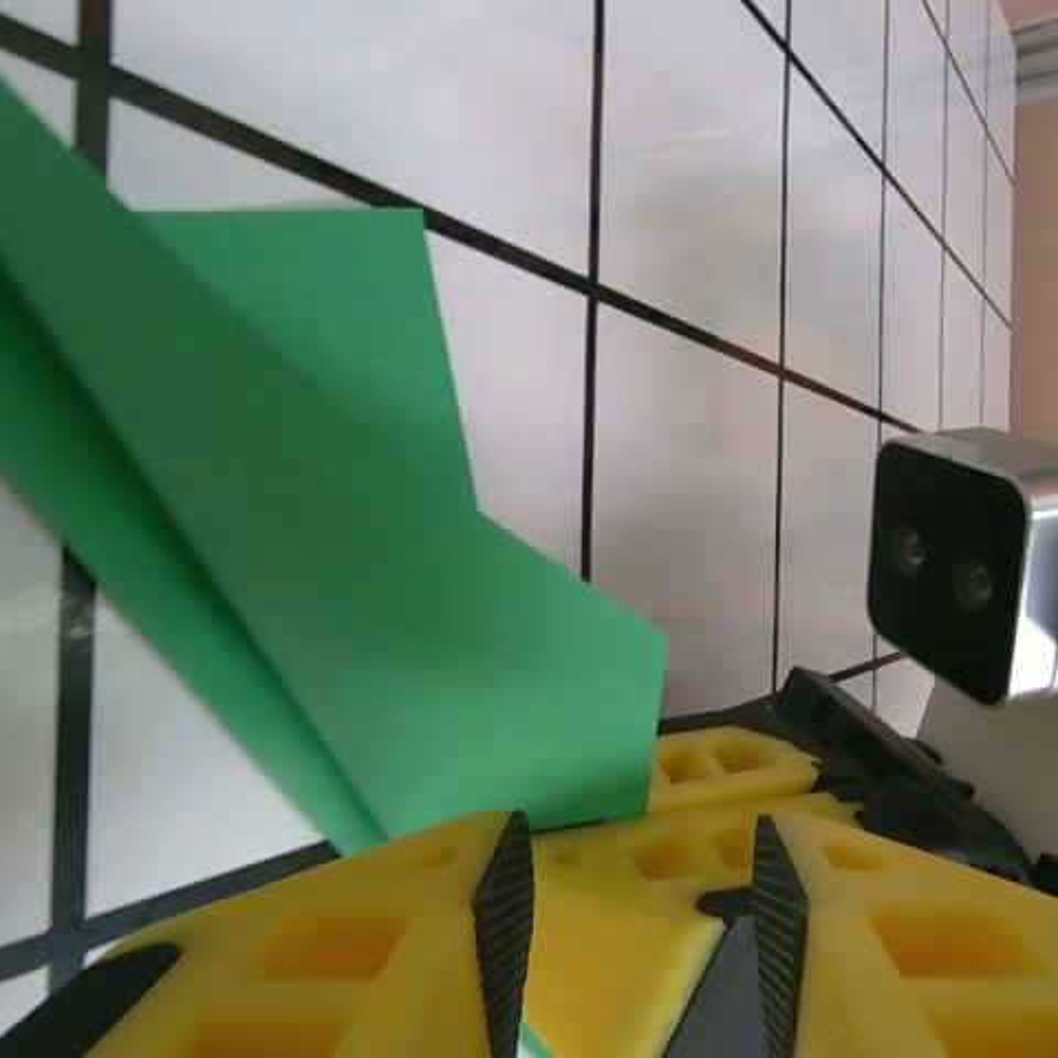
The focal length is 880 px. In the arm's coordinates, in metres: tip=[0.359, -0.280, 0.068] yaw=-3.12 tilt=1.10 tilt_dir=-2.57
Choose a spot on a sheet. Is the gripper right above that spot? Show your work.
Sheet: pixel (327, 596)
Spot straight below the gripper: (296, 777)
Error right in the image ≈ -0.003 m
Error up in the image ≈ 0.027 m
Image right, in the arm's axes = (cos(yaw), sin(yaw)) = (cos(-3.12), sin(-3.12)) = (-1.000, -0.022)
Image up, in the arm's axes = (-sin(yaw), cos(yaw)) = (0.022, -1.000)
Move = error right · image right + error up · image up = -0.003 · (-1.000, -0.022) + 0.027 · (0.022, -1.000) = (0.004, -0.027) m
Goal = tip + move = (0.359, -0.280) + (0.004, -0.027) = (0.363, -0.307) m
Distance to move = √(0.004² + (-0.027)²) = 0.027 m
Lined up (within 0.02 m)? 0.027 ≥ 0.02, so no
